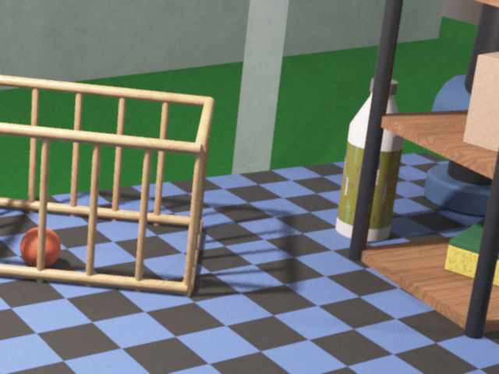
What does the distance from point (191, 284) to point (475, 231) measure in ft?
1.076

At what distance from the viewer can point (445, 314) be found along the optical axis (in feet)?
3.350

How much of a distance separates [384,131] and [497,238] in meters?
0.248

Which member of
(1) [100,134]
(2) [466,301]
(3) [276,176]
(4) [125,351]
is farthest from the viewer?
(3) [276,176]

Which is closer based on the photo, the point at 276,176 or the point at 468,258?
the point at 468,258

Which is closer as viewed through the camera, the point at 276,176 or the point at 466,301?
the point at 466,301

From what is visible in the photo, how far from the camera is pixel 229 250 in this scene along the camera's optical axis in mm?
1126

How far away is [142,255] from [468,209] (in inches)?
19.70

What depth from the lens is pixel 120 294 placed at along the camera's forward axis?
993mm

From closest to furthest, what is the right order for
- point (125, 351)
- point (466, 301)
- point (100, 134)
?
point (125, 351) < point (100, 134) < point (466, 301)

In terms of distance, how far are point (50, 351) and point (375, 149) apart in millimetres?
414

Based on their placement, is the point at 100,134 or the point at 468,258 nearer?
the point at 100,134

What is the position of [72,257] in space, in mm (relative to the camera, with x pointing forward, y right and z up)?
(1064, -180, -72)

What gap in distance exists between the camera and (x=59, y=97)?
13.508 ft

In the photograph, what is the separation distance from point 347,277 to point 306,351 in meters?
0.182

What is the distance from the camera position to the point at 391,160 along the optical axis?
117.1cm

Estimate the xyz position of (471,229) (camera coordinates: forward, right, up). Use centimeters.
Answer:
(113.2, 24.1, -4.6)

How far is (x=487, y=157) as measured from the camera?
97.7 centimetres

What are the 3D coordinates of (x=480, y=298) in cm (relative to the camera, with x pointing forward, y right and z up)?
(96.7, 21.4, -10.4)

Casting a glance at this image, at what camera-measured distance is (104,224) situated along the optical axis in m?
1.160

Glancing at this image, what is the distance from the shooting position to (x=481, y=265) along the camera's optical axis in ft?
3.147

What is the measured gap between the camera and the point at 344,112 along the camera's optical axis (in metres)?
4.375

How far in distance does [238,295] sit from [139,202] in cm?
26.9
